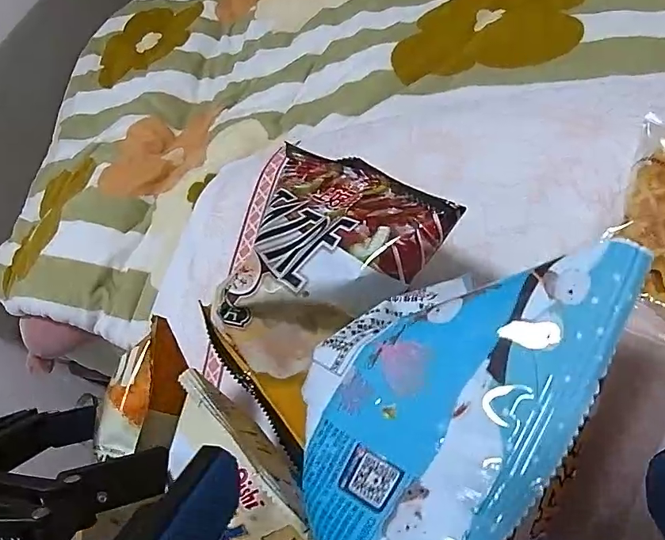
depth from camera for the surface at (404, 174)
10.3 in
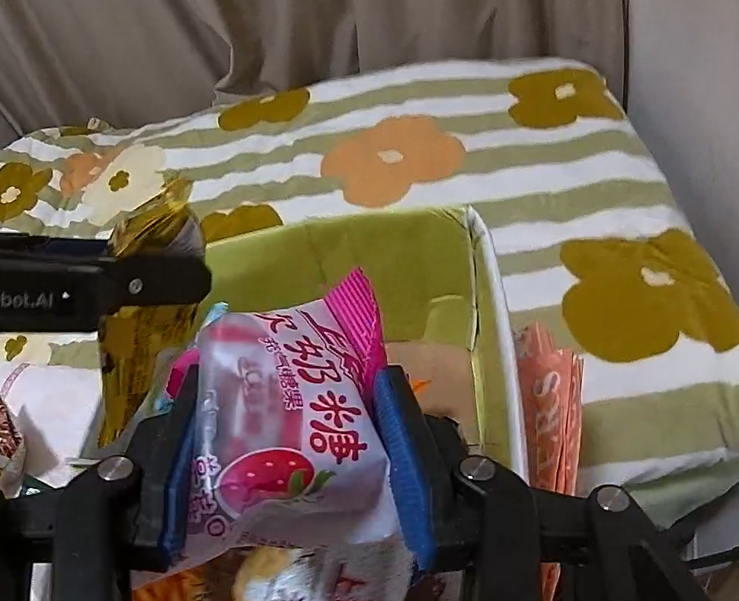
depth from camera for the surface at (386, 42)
45.5 in
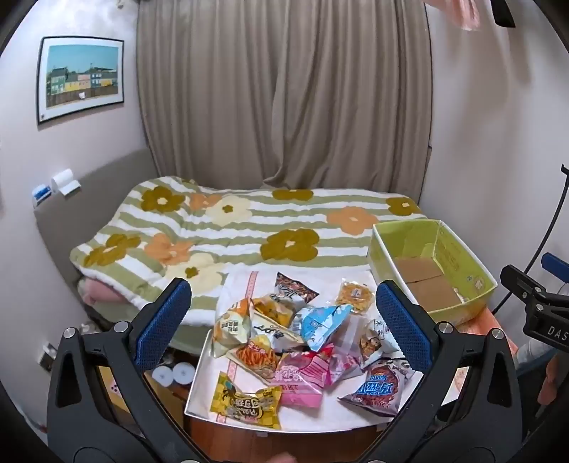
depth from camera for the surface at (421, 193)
56.8 in
